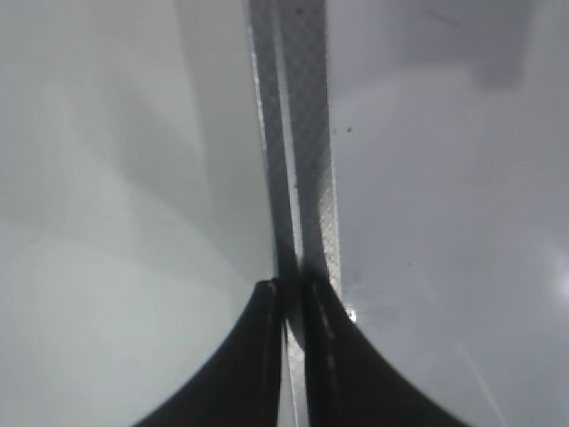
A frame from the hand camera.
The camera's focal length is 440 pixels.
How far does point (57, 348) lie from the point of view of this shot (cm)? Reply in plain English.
It's about 14.9 centimeters away.
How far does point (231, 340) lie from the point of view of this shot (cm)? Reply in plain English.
It's about 8.8 centimeters away.
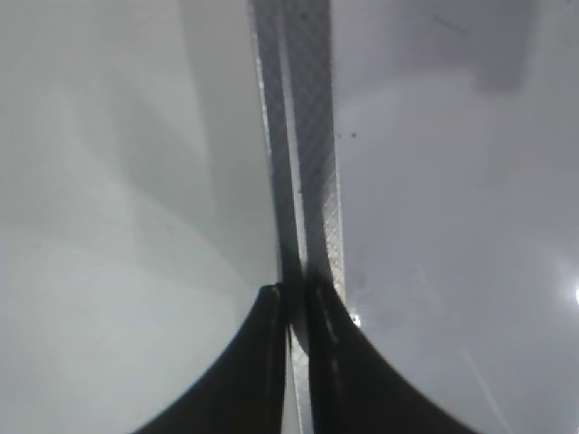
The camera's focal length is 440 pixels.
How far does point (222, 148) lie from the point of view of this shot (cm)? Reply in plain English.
It's about 12.0 centimeters away.
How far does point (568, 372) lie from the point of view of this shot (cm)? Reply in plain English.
It's about 16.9 centimeters away.
